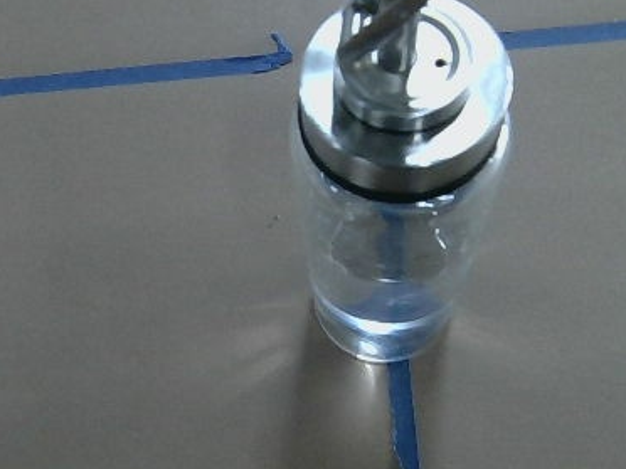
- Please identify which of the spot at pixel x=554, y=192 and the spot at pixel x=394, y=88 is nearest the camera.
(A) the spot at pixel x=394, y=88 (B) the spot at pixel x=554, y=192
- A
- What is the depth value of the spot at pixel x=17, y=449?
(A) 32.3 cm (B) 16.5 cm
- A
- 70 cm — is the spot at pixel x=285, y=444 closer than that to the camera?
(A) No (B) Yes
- B
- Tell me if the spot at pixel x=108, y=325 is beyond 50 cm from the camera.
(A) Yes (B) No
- B
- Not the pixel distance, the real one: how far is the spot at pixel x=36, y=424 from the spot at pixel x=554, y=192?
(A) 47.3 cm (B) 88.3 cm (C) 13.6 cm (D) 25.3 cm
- D
